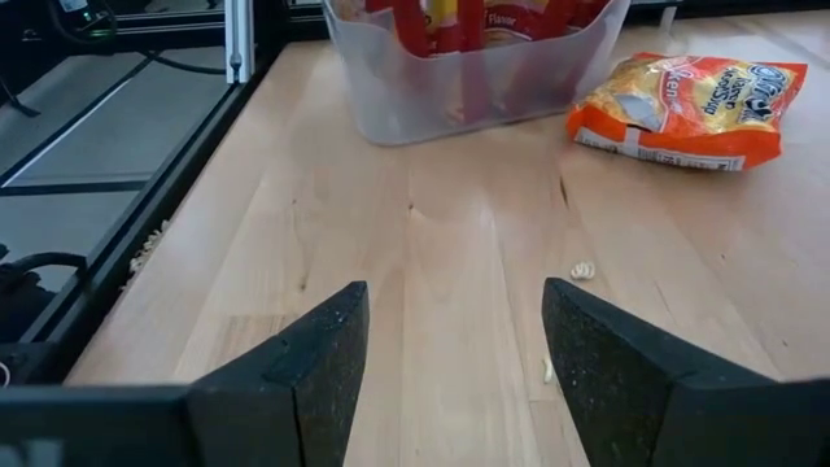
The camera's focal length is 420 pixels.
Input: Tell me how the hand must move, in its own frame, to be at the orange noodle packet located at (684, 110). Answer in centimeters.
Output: right: 14.8 cm, up: 3.6 cm, forward: 16.2 cm
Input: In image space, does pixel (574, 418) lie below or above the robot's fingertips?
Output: below
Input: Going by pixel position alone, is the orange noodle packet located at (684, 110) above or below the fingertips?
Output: above
